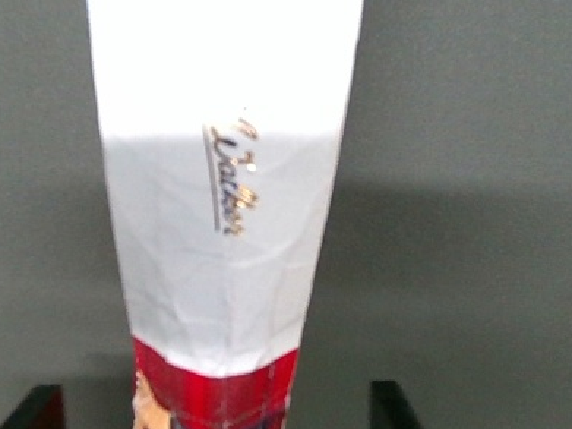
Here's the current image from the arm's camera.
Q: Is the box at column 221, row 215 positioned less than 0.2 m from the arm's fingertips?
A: yes
